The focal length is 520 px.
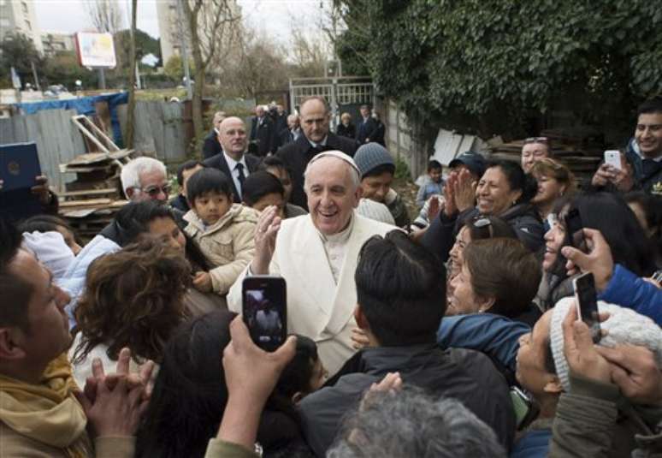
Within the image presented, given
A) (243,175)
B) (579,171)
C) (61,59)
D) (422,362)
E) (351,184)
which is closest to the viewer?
(422,362)

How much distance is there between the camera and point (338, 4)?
1670cm

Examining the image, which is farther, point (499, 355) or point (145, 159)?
point (145, 159)

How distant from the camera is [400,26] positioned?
1134 centimetres

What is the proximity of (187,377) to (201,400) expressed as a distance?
6 cm

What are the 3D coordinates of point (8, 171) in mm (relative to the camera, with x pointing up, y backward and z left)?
(490, -4406, 2760)

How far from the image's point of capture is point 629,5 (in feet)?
17.4

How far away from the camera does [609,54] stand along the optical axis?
617 centimetres

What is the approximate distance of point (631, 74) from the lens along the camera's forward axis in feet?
19.0

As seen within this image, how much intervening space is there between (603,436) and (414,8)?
1049 cm

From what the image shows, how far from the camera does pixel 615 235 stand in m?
2.32

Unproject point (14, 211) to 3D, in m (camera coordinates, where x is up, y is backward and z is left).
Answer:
(0.15, -4.41, 2.71)

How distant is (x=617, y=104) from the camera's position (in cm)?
674

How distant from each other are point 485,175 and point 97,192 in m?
6.44

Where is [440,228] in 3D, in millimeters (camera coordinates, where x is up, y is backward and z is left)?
(6, -3572, -762)

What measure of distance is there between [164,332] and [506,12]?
279 inches

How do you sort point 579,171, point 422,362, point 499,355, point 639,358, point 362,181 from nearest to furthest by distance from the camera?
point 639,358 < point 422,362 < point 499,355 < point 362,181 < point 579,171

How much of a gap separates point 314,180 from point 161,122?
51.9 ft

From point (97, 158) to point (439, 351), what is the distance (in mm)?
9202

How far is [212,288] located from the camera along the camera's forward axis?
2.77 m

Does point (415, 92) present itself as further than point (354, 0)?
No

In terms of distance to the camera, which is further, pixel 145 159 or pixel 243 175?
pixel 243 175

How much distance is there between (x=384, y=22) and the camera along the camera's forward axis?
472 inches
